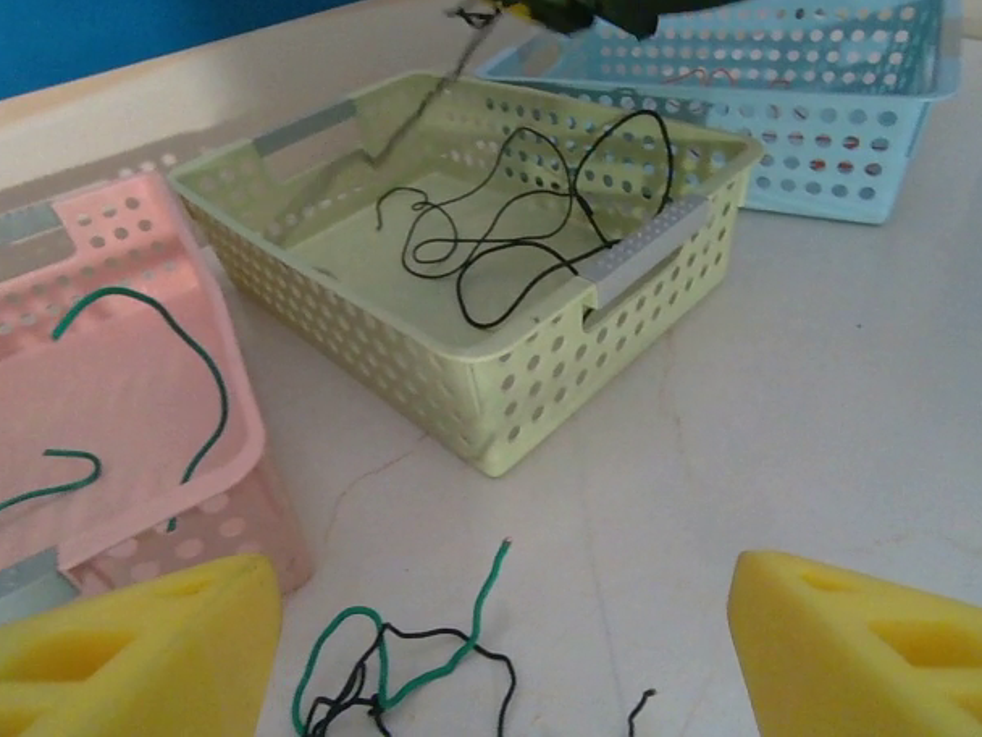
<question>The blue basket at column 848, row 147 stays where it is. Does the green basket at column 511, row 422 need to move up or down in the image to get there?</question>
<answer>up</answer>
<question>Is it true that advancing the gripper 100 mm would make its fingertips undershoot the green basket at column 511, row 422?</question>
<answer>Yep</answer>
<question>In comparison with the green basket at column 511, row 422, is the blue basket at column 848, row 147 positioned left or right in the photo?</question>
<answer>right</answer>
